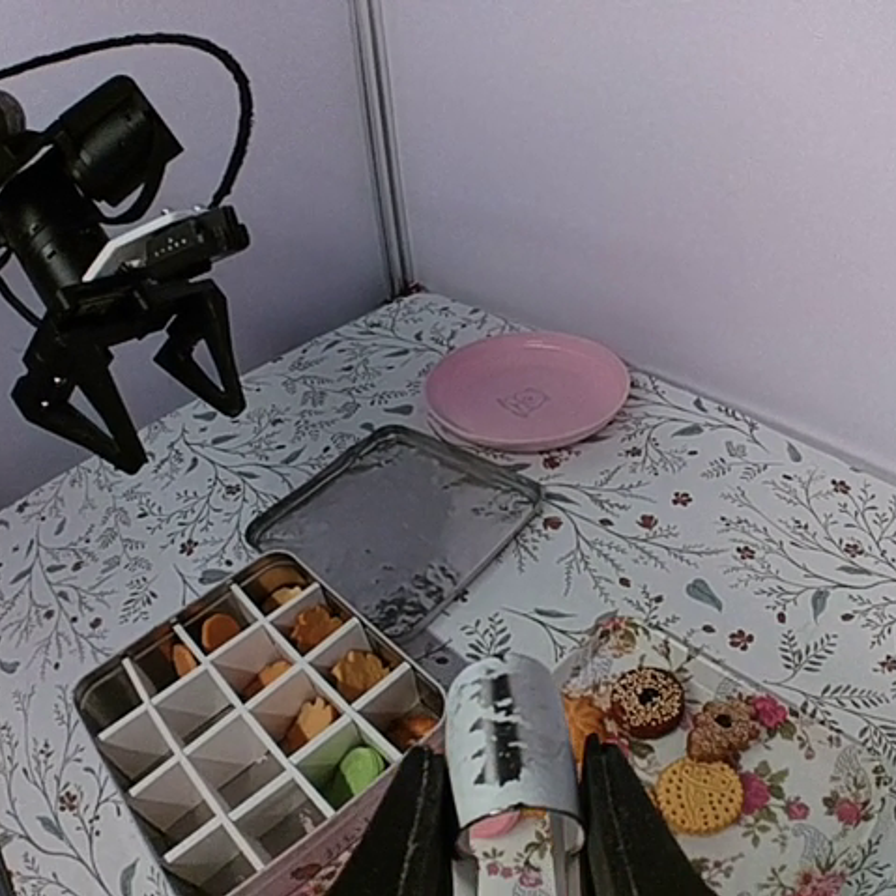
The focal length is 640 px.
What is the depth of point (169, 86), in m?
0.566
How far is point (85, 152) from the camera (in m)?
0.289
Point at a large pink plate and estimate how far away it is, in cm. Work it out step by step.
Location: (515, 391)
Opposite edges: (425, 392), (627, 392)
Span in the image = 627 − 425 = 202 px
Actual span ≈ 19.6 cm
Depth = focal length × actual span / span in the image = 640 × 19.6 / 202 = 62.1 cm
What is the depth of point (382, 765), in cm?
30.2
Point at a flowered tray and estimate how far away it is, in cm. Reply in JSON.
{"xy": [814, 786], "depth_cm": 29.8}
